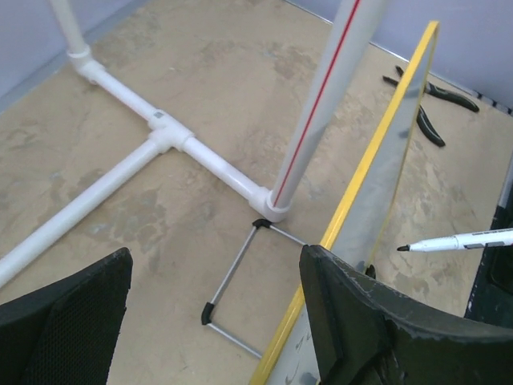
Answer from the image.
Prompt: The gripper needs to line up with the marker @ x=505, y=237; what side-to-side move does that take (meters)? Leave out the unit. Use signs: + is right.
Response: +0.170

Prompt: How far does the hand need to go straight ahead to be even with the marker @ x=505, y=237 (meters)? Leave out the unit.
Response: 0.039

